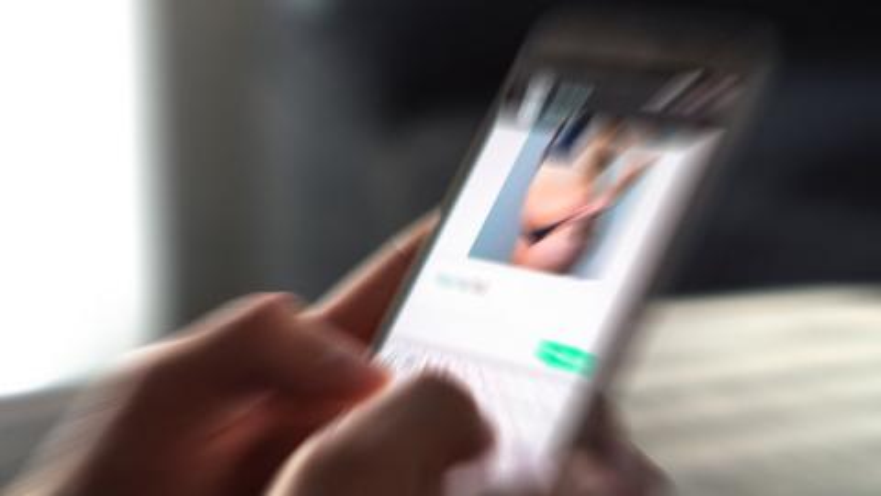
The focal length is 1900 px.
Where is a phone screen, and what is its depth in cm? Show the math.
Pixel: (551, 243)
Edges: (485, 471), (650, 74)
Span in the image = sqrt((650 - 485)^2 + (471 - 74)^2) = 430 px
True span: about 10.5 cm
Depth = focal length * true span / span in the image = 1900 * 10.5 / 430 = 46.4 cm
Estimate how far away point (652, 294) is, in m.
0.432
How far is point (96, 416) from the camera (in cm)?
42.2
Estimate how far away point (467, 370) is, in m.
0.457
